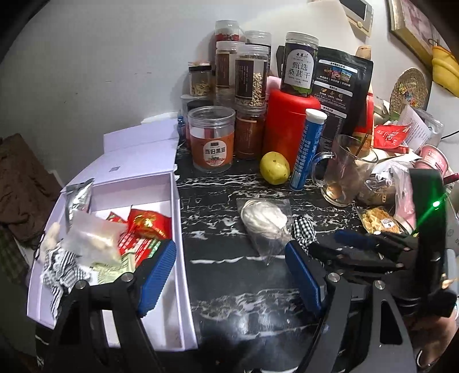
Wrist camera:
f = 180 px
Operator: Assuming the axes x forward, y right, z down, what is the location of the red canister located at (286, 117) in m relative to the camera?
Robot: 0.269, 0.098, -0.132
